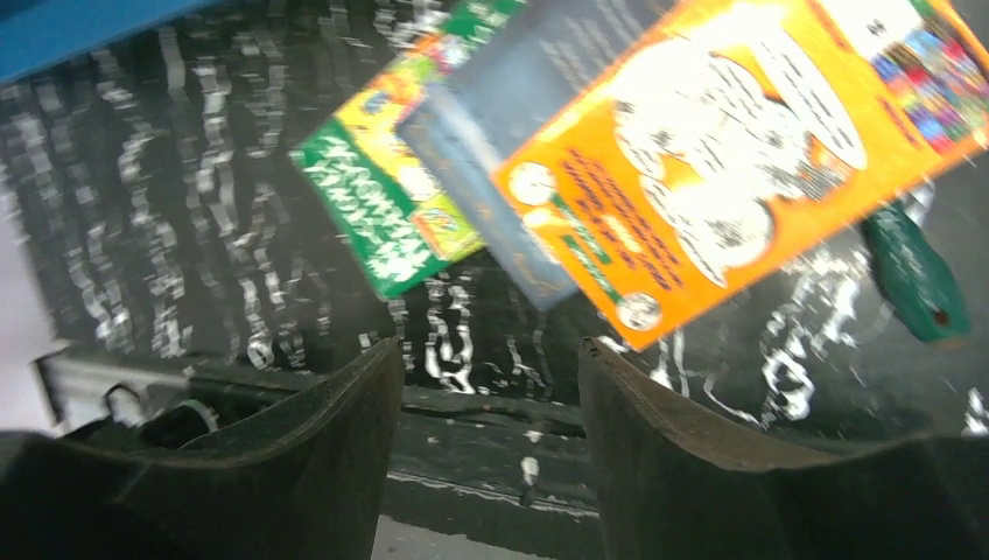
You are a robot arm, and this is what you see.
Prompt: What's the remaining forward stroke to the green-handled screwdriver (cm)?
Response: 8.0 cm

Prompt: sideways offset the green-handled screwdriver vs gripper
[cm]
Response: Right by 22.0 cm

